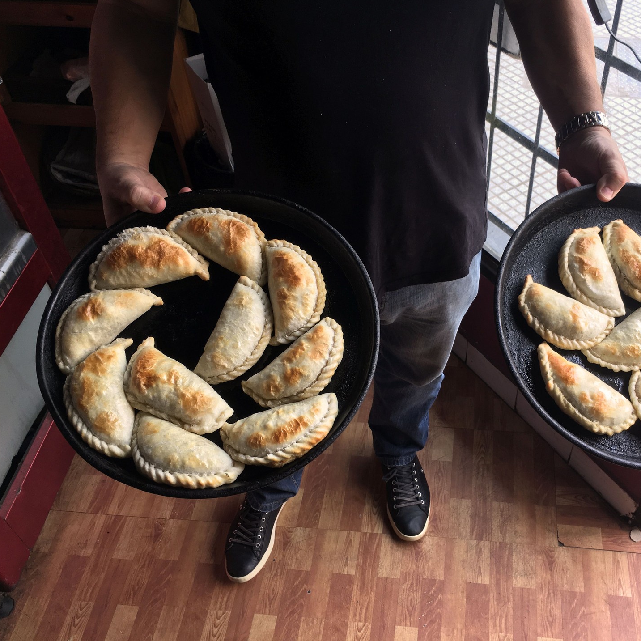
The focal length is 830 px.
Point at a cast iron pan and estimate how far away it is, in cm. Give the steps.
Position in the image: (201, 319)
Endpoints: (39, 383), (371, 286)
Size in the image = sqrt((371 - 39)^2 + (383 - 286)^2) = 346 px
Physical size: about 39.2 cm
Depth = focal length * physical size / size in the image = 830 * 39.2 / 346 = 94.0 cm
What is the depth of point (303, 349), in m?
0.91
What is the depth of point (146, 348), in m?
0.91
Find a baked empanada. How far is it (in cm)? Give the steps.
Position in the image: (145, 261)
Endpoints: (90, 266), (201, 256)
Size in the image = sqrt((201 - 90)^2 + (266 - 256)^2) = 111 px
Physical size: about 12.7 cm
Depth = focal length * physical size / size in the image = 830 * 12.7 / 111 = 95.0 cm
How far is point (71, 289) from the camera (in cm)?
94.6
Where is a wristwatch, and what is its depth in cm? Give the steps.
Position in the image: (582, 125)
Endpoints: (555, 136), (606, 115)
Size in the image = sqrt((606 - 555)^2 + (136 - 115)^2) = 55 px
Physical size: about 6.6 cm
Depth = focal length * physical size / size in the image = 830 * 6.6 / 55 = 99.6 cm
